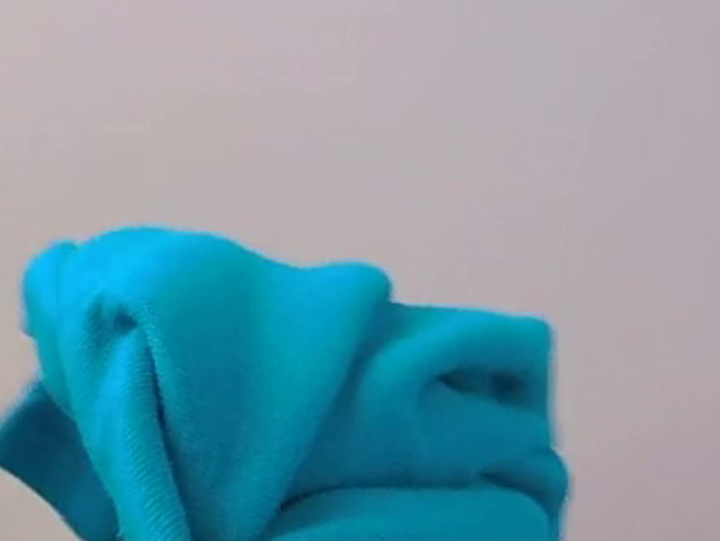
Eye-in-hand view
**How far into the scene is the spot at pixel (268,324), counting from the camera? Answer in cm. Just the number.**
11.2

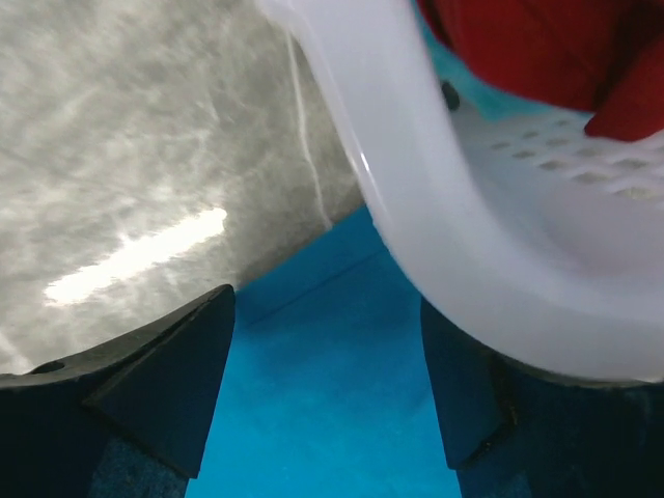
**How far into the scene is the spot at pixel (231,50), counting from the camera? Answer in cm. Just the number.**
14.4

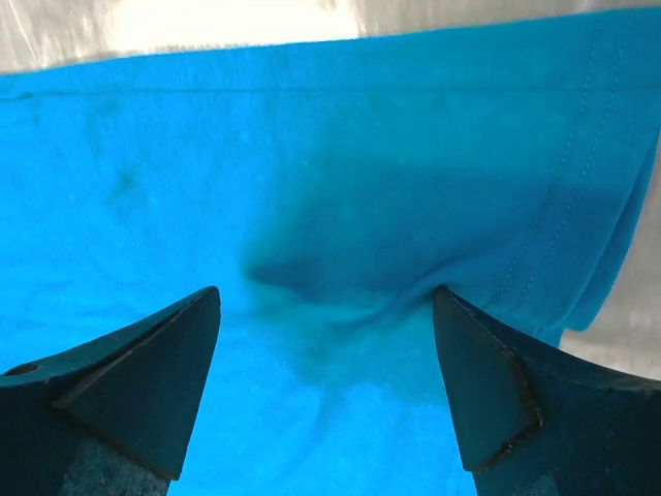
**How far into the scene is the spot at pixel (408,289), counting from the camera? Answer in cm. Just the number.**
14.7

